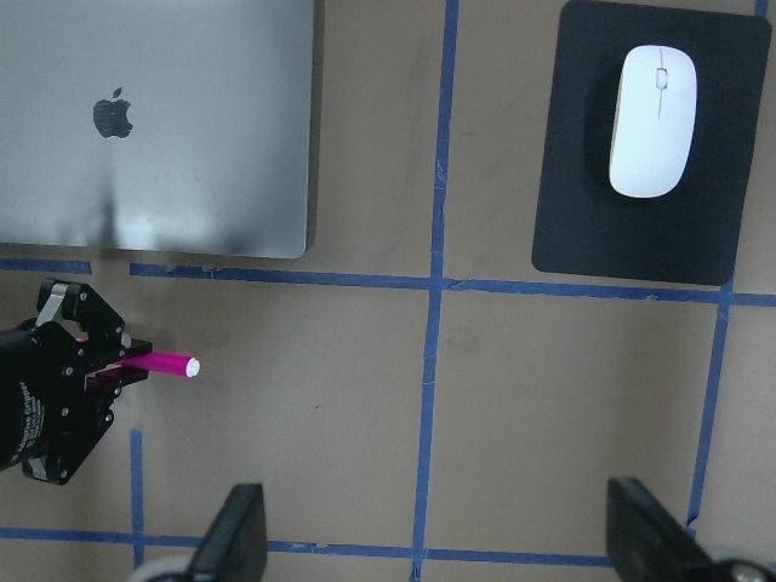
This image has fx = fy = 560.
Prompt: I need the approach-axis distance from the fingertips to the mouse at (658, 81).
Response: 0.278 m

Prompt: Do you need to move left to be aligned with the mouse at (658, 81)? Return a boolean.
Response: False

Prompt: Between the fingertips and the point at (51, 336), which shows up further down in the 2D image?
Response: The fingertips

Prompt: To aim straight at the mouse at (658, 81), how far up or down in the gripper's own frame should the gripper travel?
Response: Up: 0.183 m

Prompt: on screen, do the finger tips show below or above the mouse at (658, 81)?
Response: Below

